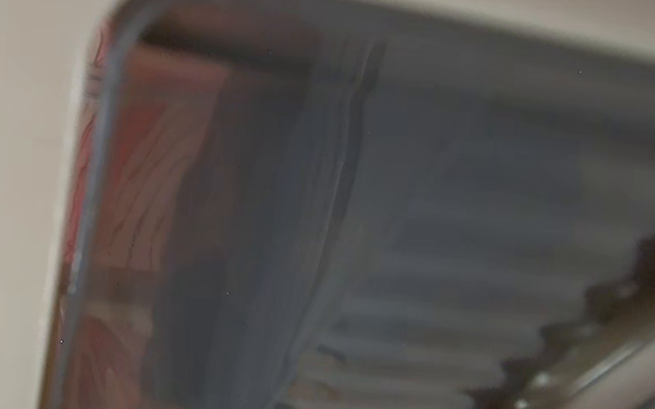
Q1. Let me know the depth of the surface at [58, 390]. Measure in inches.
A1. 2.7 in

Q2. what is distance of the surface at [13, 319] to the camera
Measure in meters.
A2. 0.057 m

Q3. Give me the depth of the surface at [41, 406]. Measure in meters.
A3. 0.068 m

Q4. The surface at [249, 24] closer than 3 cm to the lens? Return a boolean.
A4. false

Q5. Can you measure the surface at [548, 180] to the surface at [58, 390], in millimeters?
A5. 60 mm

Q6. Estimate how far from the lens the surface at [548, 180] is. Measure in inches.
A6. 2.6 in

